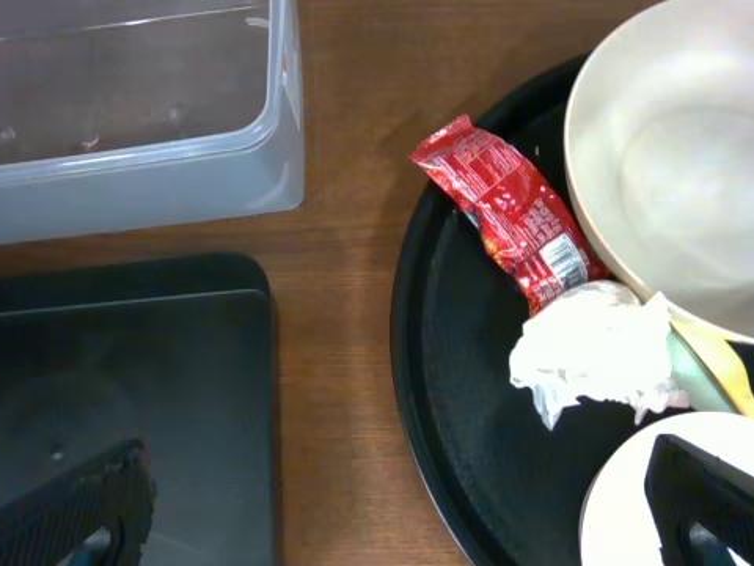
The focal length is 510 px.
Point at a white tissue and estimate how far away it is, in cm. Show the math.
Position in the image: (588, 352)
Edge pixels: (511, 374), (666, 341)
Size in pixels = sqrt((666 - 511)**2 + (374 - 341)**2) = 158 px
Physical size ~ 7.6 cm
Distance = focal length * physical size / size in pixels = 510 * 7.6 / 158 = 24.5 cm
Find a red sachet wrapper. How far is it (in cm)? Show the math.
Position in the image: (473, 164)
Edge pixels: (446, 127), (569, 286)
Size in pixels = sqrt((569 - 446)**2 + (286 - 127)**2) = 201 px
Physical size ~ 11.1 cm
Distance = focal length * physical size / size in pixels = 510 * 11.1 / 201 = 28.2 cm
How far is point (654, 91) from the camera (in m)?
0.295
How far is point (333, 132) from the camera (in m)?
0.331
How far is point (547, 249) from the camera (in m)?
0.268
